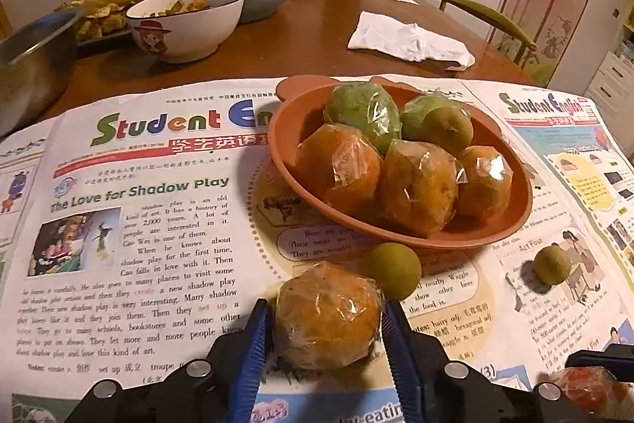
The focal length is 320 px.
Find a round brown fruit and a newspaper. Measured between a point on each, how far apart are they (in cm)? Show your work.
Round brown fruit: pixel (339, 165), depth: about 13.5 cm
Newspaper: pixel (123, 231), depth: about 13.9 cm
Gap across the image: about 11.0 cm
Depth gap = 13.9 - 13.5 = 0.4 cm
Total distance = sqrt(gap across the image^2 + depth gap^2) = sqrt(11.0^2 + 0.4^2) = 11.0 cm
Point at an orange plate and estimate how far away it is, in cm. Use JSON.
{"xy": [304, 94], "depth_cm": 18.5}
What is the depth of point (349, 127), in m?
0.144
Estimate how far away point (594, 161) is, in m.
0.269
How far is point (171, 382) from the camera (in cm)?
7.0
